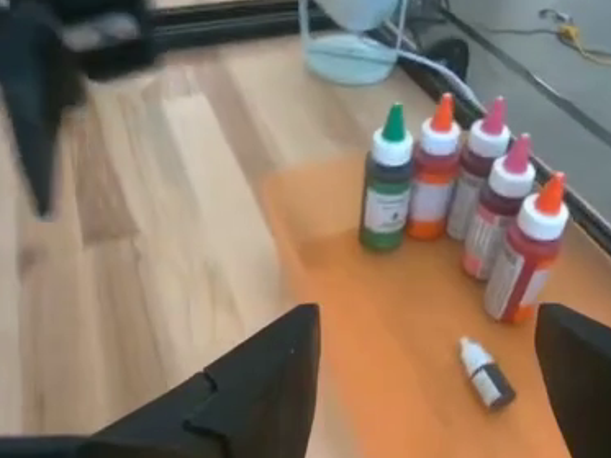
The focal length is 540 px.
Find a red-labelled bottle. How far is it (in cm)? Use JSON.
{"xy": [528, 254], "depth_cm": 32.3}
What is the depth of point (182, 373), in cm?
32.5
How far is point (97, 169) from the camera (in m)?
0.45
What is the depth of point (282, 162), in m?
0.48
